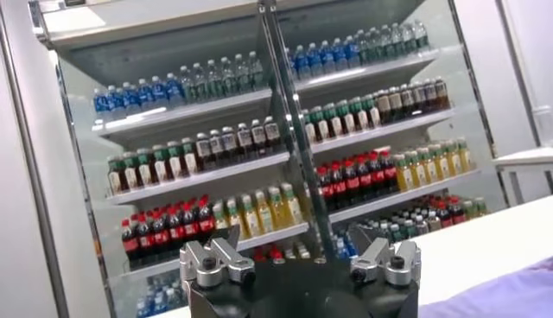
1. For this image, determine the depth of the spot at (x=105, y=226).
Estimated at 1.25 m.
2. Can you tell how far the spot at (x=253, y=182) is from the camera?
I'd say 1.68 m.
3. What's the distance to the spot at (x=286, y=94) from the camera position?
Roughly 1.33 m from the viewpoint.
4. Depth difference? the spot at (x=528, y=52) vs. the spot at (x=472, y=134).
Estimated 0.80 m.
